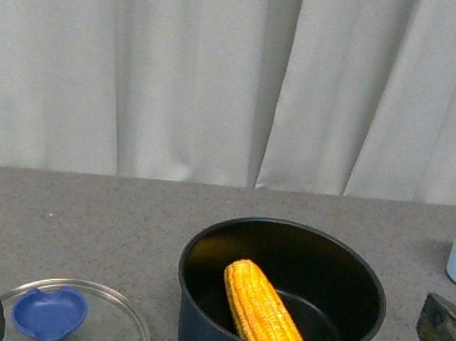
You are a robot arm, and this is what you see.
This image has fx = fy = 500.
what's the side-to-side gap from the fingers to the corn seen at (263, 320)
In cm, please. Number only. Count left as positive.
-7.3

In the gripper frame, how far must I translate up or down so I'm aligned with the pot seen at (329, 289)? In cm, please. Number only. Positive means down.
23.5

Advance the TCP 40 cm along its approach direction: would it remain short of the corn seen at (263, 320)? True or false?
false

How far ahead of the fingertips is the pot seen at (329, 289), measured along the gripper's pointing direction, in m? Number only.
0.303

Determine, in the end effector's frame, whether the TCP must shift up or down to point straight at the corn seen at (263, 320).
down

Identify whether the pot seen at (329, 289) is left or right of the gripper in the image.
right

